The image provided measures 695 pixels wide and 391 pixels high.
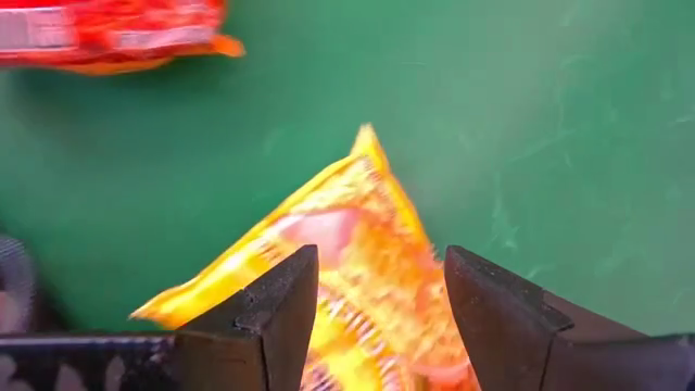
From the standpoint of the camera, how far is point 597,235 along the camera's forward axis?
202 millimetres

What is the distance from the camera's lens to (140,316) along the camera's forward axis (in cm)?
17.3

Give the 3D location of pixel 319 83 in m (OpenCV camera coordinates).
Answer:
(-0.016, -0.062, 0.186)

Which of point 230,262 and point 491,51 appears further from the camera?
point 491,51

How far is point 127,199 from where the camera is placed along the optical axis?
17.7cm

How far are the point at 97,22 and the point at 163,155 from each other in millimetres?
63

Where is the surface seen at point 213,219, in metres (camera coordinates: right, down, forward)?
(-0.071, 0.010, 0.182)

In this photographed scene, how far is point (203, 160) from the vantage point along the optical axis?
18.0 centimetres

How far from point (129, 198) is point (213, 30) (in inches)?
3.69

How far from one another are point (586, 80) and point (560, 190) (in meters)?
0.07

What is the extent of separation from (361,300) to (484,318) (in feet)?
0.30

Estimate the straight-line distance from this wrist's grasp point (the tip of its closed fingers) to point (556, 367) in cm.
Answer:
5.9

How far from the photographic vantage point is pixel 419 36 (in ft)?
0.62

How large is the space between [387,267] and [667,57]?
0.21m

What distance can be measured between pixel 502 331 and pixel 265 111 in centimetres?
15.3

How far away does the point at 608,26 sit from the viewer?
0.662 ft

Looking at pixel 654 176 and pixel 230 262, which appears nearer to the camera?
pixel 230 262

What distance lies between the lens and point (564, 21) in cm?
19.9

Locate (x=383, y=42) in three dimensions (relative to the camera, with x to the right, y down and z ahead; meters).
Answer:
(0.018, -0.084, 0.189)

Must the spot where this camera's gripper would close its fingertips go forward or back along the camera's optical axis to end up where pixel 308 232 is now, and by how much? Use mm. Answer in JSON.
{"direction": "forward", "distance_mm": 54}

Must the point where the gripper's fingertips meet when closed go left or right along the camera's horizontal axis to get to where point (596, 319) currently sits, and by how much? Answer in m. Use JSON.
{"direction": "right", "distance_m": 0.034}

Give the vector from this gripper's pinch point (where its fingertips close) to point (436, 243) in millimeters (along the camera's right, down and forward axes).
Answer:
(37, 5, 83)

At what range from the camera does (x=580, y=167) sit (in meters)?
0.20

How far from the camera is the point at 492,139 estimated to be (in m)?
0.20
